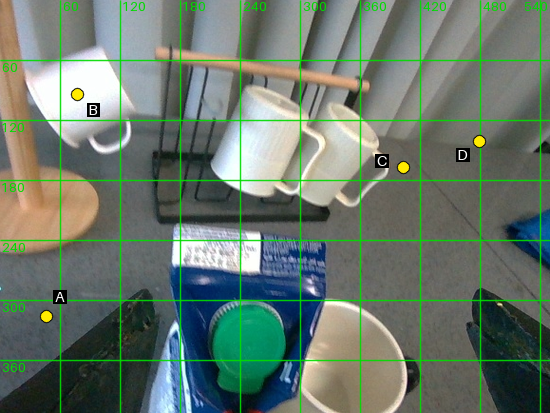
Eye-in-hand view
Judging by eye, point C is 720 mm from the camera.
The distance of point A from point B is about 189 mm.
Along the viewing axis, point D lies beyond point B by 607 mm.
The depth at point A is 317 mm.
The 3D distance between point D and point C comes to 339 mm.
